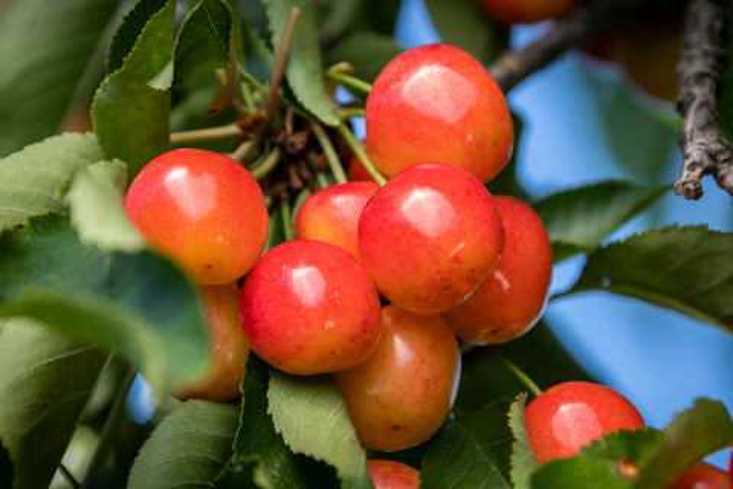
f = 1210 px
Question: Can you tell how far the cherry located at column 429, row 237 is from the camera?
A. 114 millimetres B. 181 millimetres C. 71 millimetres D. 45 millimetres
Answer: B

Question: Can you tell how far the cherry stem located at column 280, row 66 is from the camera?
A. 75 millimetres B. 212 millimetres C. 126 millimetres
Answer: B

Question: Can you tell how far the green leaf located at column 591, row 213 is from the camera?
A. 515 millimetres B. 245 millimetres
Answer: B

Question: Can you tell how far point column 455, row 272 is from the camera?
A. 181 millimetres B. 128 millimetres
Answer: A

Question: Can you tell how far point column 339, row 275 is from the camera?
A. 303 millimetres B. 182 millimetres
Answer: B

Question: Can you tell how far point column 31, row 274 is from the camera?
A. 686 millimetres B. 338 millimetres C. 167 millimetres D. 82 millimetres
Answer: C

